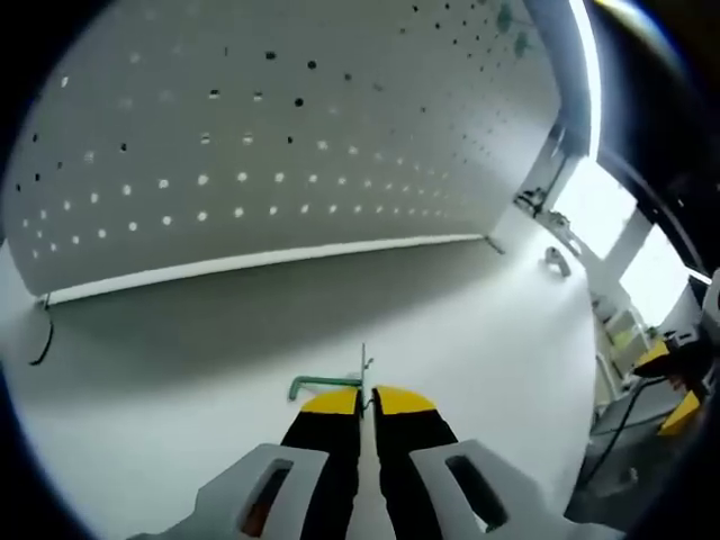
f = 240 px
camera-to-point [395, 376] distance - 15.2 centimeters.
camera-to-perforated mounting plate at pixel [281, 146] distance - 12.8 centimeters.
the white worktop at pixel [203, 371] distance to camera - 10.6 centimeters.
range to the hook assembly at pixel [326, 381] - 13.2 centimeters.
